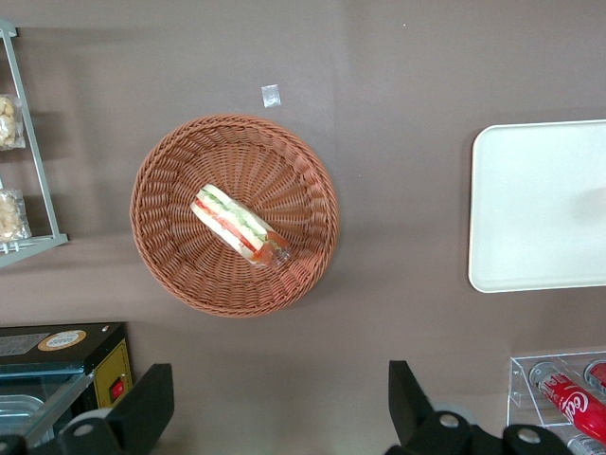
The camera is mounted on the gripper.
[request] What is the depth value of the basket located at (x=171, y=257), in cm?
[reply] Approximately 56.4 cm.
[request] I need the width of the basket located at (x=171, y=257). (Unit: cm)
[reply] It's about 29.6 cm across.
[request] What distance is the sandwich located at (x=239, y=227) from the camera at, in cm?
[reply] Looks like 47.7 cm.
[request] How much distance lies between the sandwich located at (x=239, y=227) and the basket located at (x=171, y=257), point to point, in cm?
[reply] 15.5 cm
